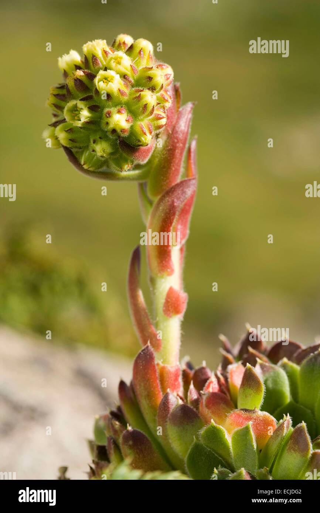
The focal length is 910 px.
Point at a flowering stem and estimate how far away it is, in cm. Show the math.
Location: (162, 319)
Edges: (167, 364), (172, 247)
Apparent size = sqrt((172 - 167)**2 + (364 - 247)**2) = 117 px
Physical size ~ 2.7 cm
Distance from the camera = focal length * physical size / apparent size = 910 * 2.7 / 117 = 21.0 cm
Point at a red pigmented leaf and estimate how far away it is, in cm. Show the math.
Location: (140, 306)
Edges: (133, 251), (155, 351)
Apparent size = sqrt((155 - 133)**2 + (351 - 251)**2) = 102 px
Physical size ~ 2.3 cm
Distance from the camera = focal length * physical size / apparent size = 910 * 2.3 / 102 = 20.5 cm
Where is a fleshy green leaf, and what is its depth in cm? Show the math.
Location: (293, 454)
Edges: (281, 478), (305, 424)
Apparent size = sqrt((305 - 281)**2 + (478 - 424)**2) = 59 px
Physical size ~ 1.2 cm
Distance from the camera = focal length * physical size / apparent size = 910 * 1.2 / 59 = 18.5 cm
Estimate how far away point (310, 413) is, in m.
0.20
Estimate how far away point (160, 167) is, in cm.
20.0
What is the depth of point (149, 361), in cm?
19.8
